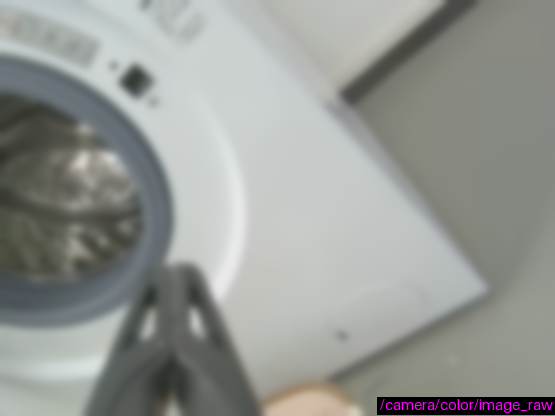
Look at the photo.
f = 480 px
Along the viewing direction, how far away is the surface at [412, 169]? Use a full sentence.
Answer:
The surface at [412, 169] has a depth from the camera of 34.2 inches.
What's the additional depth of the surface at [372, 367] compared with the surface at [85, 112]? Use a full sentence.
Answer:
The depth of the surface at [372, 367] minus the depth of the surface at [85, 112] comes out to 10.4 inches.
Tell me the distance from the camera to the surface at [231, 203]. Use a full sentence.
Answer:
Seen from the camera, the surface at [231, 203] lies at a depth of 19.4 inches.
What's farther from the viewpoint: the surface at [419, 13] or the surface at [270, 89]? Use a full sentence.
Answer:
Between the surface at [270, 89] and the surface at [419, 13], the one that lies farther from the camera is the surface at [419, 13].
